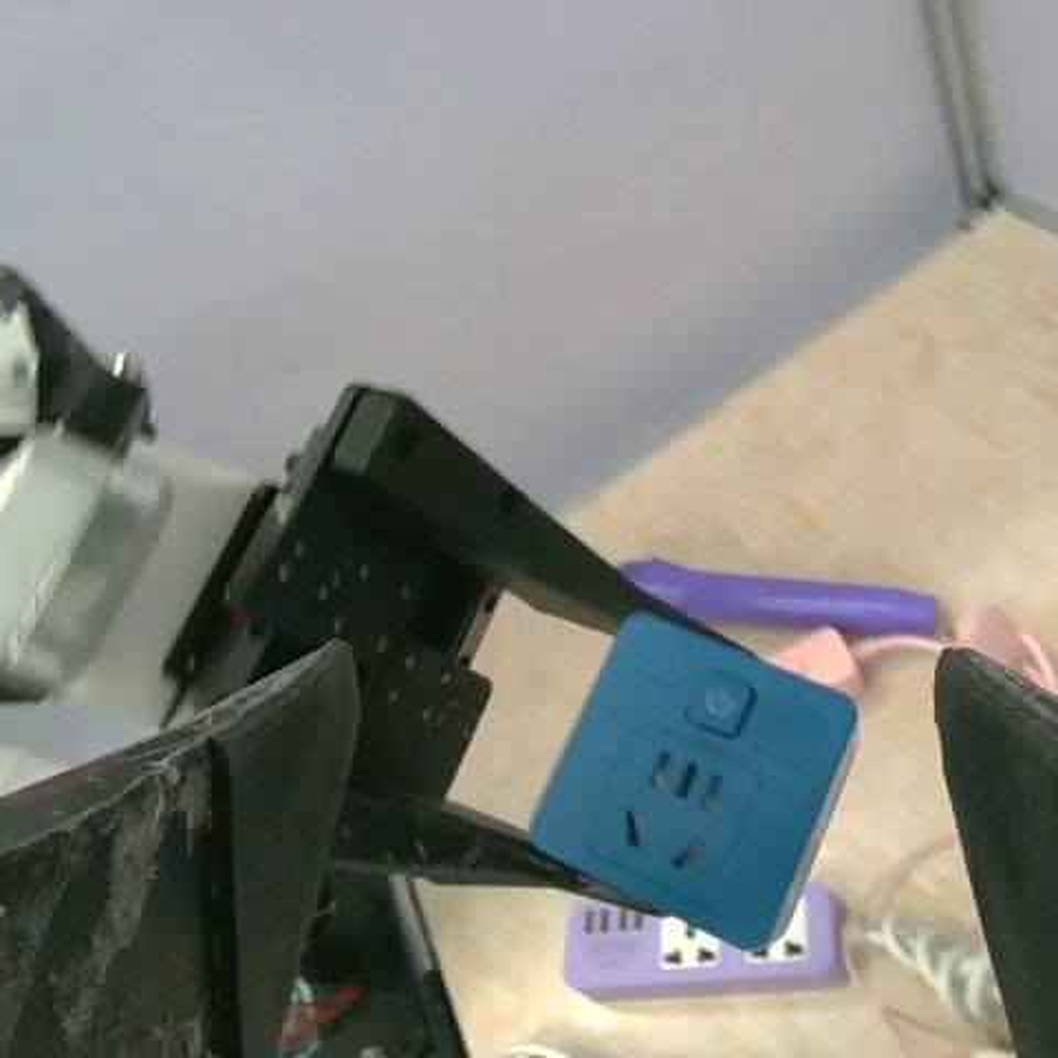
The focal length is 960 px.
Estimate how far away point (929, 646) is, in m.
0.591
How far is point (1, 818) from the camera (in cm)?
8.3
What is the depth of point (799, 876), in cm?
20.5
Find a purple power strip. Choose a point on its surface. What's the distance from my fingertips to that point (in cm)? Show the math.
Where the fingertips would meet: pixel (645, 667), depth ≈ 14.9 cm
Purple power strip: pixel (640, 957), depth ≈ 53.0 cm
Ahead = object depth − fingertip depth = 53.0 − 14.9 = 38.1 cm
Right of the fingertips ≈ -1.3 cm
Down from the fingertips ≈ 21.5 cm
Total distance = √(ahead² + right² + down²) = √(38.1² + (-1.3)² + 21.5²) = 43.8 cm
